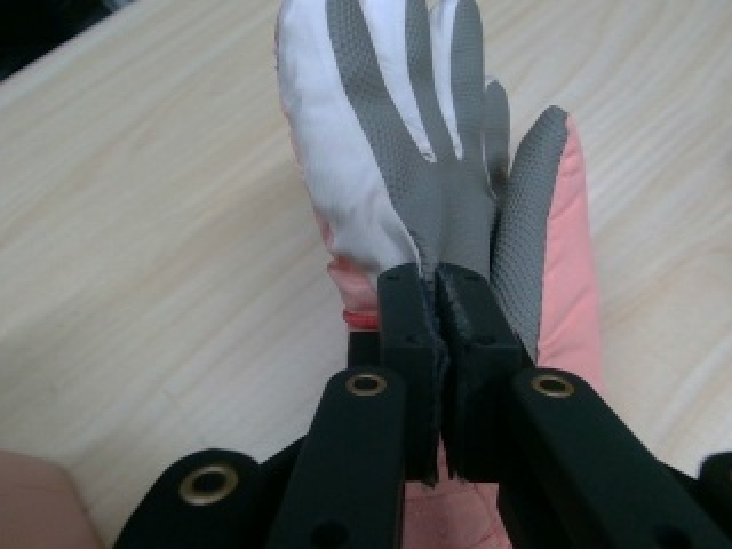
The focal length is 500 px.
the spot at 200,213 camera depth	24 centimetres
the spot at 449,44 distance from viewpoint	15 centimetres
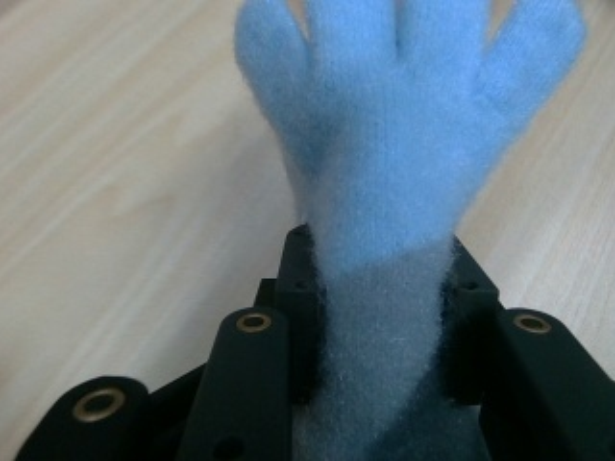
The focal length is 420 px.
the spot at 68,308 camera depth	15 centimetres
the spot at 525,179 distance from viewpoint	16 centimetres
